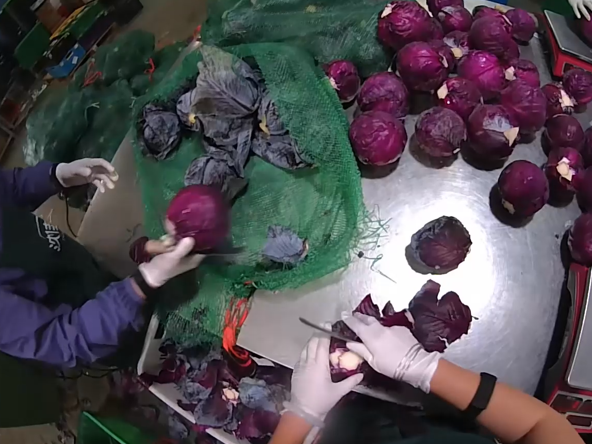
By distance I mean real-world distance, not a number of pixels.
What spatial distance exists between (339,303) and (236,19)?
0.745 m

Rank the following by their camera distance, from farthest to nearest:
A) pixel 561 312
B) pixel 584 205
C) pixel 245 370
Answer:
pixel 245 370 → pixel 584 205 → pixel 561 312

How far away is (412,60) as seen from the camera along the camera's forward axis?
561 millimetres

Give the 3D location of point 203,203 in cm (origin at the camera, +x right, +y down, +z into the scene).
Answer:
(-14.8, -3.0, 49.4)

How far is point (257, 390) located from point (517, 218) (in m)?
0.756

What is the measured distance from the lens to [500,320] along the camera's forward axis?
48.5 centimetres

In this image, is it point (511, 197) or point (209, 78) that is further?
point (209, 78)

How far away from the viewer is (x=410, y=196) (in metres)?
0.621

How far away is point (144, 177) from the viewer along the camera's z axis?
75.5 centimetres

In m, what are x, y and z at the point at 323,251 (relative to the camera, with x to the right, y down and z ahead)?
(0.049, 0.054, 0.573)

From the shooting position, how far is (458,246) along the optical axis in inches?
21.27

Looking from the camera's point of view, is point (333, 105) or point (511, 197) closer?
point (511, 197)

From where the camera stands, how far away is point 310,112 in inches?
24.00

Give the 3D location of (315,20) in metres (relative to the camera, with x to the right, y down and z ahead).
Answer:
(0.043, -0.522, 0.704)

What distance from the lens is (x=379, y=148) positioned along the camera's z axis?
1.916 feet

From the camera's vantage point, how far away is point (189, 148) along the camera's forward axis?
838 millimetres

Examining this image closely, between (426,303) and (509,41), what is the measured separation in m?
0.653

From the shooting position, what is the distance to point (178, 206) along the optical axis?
1.604ft

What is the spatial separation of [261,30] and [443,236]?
66.5 centimetres

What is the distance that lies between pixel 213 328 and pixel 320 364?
0.900 ft

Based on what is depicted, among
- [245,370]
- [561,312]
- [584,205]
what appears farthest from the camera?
[245,370]

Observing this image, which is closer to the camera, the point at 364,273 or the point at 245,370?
the point at 364,273

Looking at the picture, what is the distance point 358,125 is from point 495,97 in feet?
1.212
